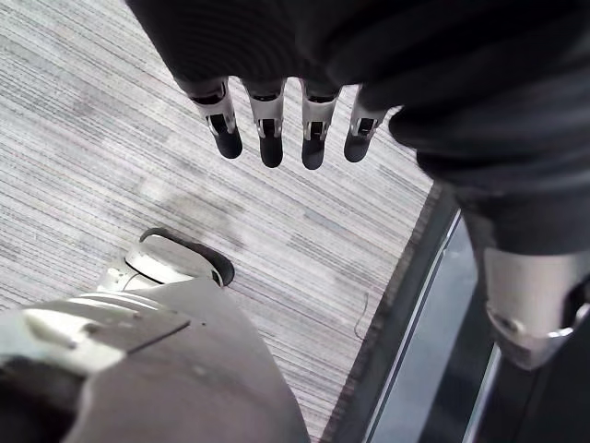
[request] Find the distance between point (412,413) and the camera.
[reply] That's 0.499 meters.
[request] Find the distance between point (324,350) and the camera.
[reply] That's 0.587 meters.
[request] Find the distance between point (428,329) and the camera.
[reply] That's 0.511 meters.
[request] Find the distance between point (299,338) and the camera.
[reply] That's 0.576 meters.
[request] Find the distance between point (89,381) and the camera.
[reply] That's 0.096 meters.
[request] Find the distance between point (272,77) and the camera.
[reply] That's 0.083 meters.
